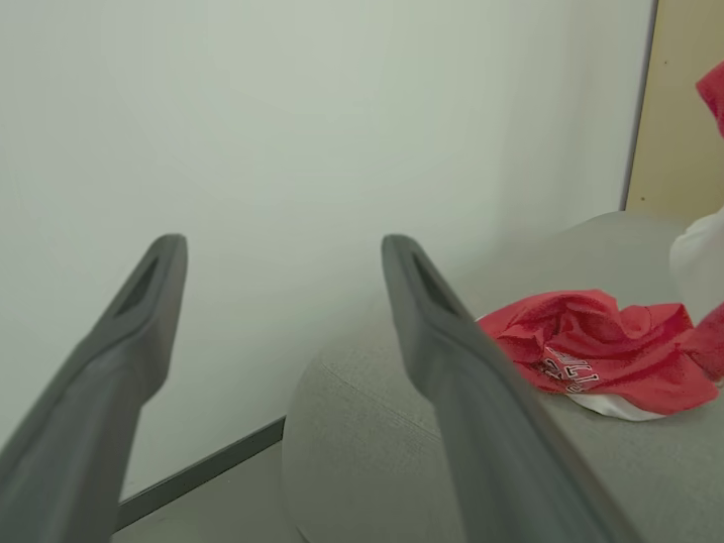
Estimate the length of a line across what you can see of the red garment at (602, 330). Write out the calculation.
Real span ≈ 9.5 cm
Endpoints: (592, 392), (608, 296)
Span in the image = √((608 - 592)² + (392 - 296)²) = 97 px
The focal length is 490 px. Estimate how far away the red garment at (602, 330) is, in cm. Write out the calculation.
Distance from the camera = focal length × real span / span in the image = 490 × 9.5 / 97 = 48.0 cm
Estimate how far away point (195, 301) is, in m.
0.81
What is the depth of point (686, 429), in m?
0.44
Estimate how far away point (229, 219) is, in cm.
81.2
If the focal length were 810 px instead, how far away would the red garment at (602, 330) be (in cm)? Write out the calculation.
Distance from the camera = focal length × real span / span in the image = 810 × 9.5 / 97 = 79.3 cm
